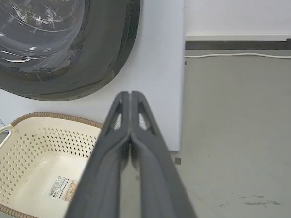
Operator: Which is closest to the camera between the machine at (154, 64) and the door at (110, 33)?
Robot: The door
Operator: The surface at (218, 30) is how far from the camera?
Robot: About 950 millimeters
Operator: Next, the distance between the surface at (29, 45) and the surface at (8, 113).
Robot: About 262 millimeters
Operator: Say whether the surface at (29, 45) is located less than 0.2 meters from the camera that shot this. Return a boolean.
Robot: False
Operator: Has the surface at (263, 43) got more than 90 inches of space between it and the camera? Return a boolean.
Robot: False
